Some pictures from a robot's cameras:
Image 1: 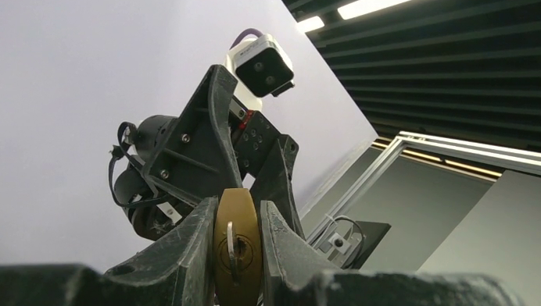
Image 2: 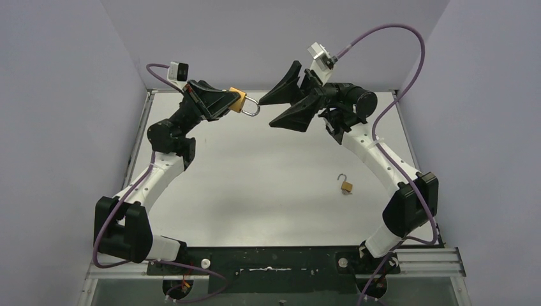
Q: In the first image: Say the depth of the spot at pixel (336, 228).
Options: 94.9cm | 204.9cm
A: 94.9cm
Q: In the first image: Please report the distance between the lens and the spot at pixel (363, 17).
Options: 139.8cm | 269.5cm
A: 269.5cm
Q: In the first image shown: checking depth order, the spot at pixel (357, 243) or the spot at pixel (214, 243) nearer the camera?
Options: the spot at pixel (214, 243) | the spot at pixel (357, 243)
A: the spot at pixel (214, 243)
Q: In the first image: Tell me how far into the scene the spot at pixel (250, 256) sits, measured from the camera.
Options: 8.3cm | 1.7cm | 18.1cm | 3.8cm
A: 8.3cm
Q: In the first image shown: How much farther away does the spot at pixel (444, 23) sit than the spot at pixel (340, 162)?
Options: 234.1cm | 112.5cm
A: 112.5cm
